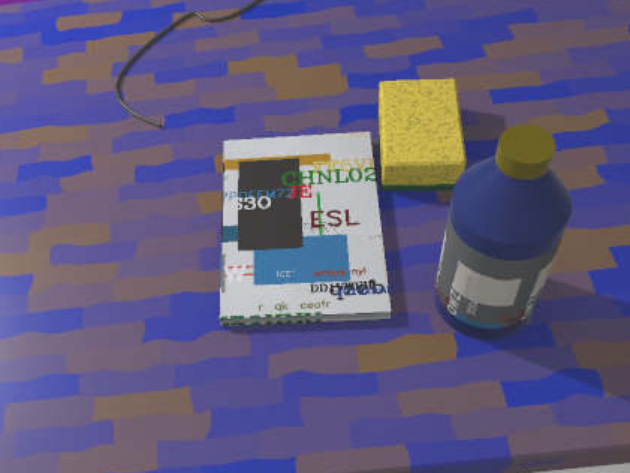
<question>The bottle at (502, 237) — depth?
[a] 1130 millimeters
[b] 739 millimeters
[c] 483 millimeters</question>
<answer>c</answer>
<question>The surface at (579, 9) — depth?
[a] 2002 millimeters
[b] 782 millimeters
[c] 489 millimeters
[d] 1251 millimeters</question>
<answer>b</answer>
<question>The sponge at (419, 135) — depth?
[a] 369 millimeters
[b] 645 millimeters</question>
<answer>b</answer>
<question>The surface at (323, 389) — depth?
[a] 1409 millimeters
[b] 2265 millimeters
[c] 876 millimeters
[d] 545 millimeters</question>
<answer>d</answer>
